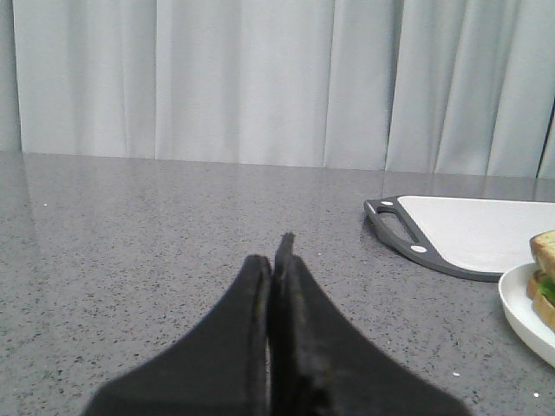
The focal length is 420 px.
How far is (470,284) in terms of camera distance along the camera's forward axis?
1.235 ft

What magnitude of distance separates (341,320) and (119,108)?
771mm

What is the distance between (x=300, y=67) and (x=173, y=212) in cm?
36.7

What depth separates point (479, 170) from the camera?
80.1 centimetres

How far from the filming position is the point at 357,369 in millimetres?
65

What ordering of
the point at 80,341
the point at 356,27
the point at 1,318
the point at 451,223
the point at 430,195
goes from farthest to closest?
the point at 356,27, the point at 430,195, the point at 451,223, the point at 1,318, the point at 80,341

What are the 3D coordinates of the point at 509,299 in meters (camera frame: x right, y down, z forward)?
(0.182, 0.087, 0.337)

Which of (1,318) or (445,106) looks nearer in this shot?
(1,318)

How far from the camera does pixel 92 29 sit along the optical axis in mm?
731

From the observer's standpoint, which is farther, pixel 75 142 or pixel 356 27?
pixel 75 142

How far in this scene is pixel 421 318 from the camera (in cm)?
32.1

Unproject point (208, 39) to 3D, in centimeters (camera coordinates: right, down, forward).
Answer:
(-12.0, -25.7, 73.4)

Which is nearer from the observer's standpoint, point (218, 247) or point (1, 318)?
point (1, 318)

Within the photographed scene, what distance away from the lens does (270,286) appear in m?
0.113

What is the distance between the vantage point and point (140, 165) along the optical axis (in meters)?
0.747

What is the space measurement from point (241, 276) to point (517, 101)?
79.5cm

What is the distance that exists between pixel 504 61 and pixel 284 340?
81.4 centimetres

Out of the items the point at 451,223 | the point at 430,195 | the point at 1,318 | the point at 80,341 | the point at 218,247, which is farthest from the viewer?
the point at 430,195

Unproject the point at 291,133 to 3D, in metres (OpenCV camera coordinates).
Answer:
(0.025, -0.102, 0.778)

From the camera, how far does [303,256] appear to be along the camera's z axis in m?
0.417

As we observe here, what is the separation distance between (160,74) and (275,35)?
0.212 m

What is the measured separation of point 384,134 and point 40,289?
608 mm

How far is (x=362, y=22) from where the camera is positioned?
720 millimetres
